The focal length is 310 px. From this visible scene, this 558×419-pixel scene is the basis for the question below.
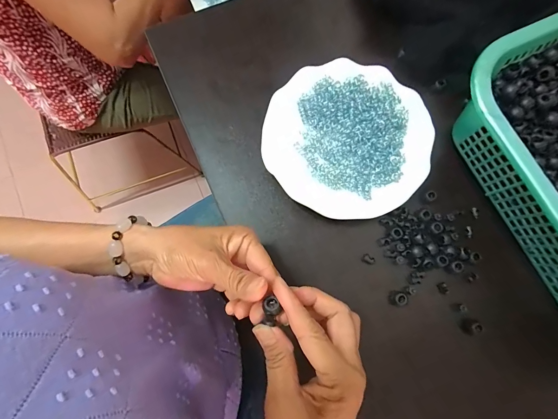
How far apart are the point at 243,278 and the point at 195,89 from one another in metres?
0.255

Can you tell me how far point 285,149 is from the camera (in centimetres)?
34.8

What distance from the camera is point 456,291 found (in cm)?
33.2

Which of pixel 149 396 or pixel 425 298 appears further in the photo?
pixel 425 298

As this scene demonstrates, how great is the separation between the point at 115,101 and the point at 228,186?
1.677ft

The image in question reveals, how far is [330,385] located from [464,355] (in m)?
0.353

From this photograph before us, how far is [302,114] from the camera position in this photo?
1.170ft

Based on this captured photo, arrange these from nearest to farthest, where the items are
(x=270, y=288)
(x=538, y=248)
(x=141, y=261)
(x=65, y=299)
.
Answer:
(x=65, y=299) < (x=270, y=288) < (x=141, y=261) < (x=538, y=248)

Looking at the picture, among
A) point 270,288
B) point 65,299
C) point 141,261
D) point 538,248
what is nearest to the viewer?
point 65,299

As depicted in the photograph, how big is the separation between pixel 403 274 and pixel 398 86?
0.703 ft

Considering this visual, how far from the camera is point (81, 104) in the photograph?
26.54 inches

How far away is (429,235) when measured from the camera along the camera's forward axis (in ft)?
1.100

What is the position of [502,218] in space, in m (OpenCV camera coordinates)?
(0.247, 0.010, 0.337)

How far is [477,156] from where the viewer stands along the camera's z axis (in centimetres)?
32.5

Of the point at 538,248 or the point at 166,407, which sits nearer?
the point at 166,407

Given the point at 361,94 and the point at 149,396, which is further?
the point at 361,94

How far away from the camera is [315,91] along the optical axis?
0.356 metres

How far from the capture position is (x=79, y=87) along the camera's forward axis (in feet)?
2.126

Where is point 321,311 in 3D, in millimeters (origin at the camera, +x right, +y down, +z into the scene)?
(34, 82, 245)

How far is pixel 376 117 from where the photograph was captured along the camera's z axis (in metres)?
0.347

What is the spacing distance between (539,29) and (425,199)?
18.4cm

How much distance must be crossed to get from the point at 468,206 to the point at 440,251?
0.066 m

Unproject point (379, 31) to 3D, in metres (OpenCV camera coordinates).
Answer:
(0.133, -0.233, 0.401)
